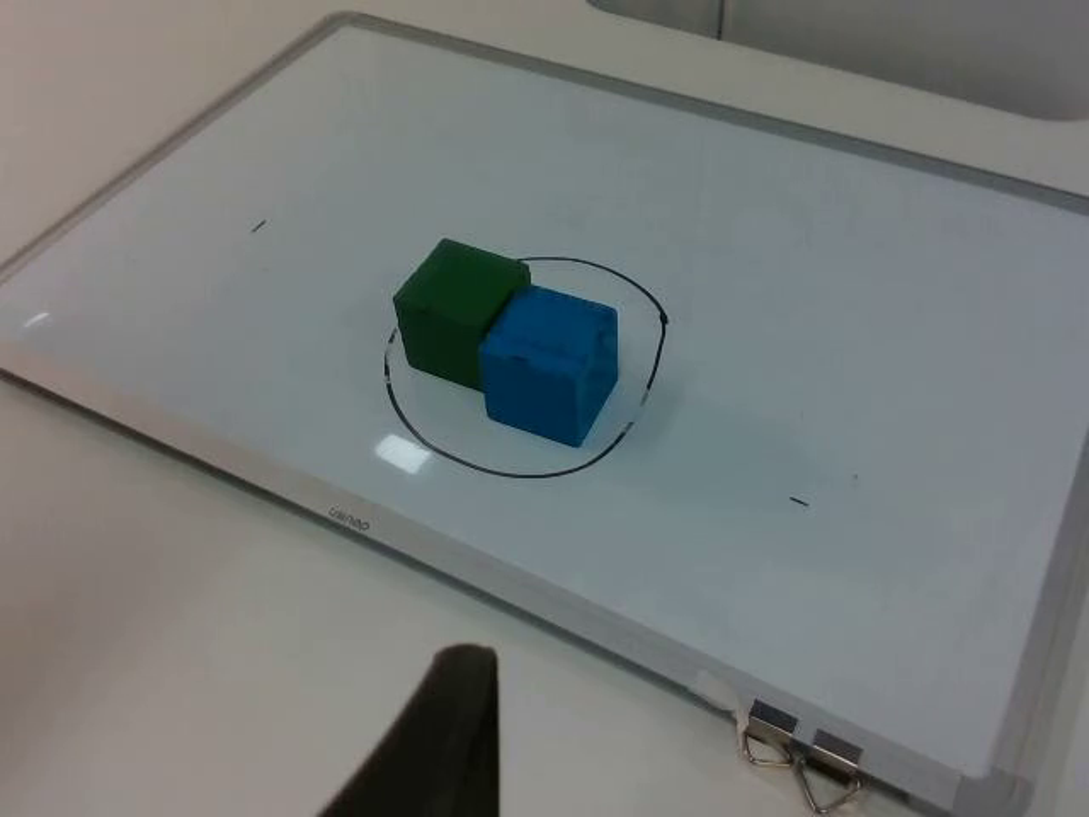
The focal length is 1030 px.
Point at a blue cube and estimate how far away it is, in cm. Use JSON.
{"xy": [550, 370], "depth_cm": 45.8}
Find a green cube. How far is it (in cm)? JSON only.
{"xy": [460, 290], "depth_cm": 49.6}
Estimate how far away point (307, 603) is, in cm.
44.7
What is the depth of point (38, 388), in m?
0.540
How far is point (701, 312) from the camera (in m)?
0.551
